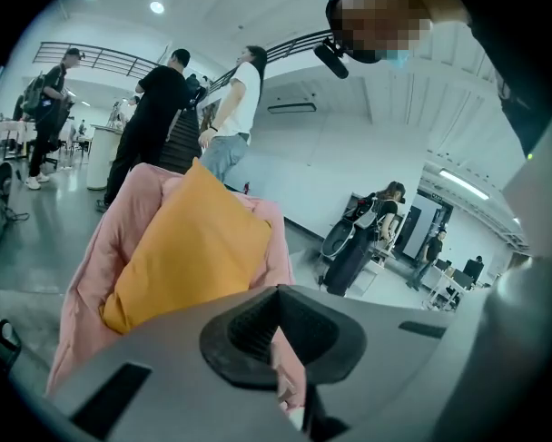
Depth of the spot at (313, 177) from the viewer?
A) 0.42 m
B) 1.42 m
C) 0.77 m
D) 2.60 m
D) 2.60 m
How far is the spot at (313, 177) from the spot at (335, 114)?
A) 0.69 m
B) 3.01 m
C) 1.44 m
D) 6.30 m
C) 1.44 m
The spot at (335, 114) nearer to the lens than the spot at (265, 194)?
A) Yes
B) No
A) Yes
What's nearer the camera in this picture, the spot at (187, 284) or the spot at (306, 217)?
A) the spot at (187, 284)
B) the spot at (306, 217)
A) the spot at (187, 284)
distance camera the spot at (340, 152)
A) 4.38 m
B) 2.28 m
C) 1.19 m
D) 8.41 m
B) 2.28 m
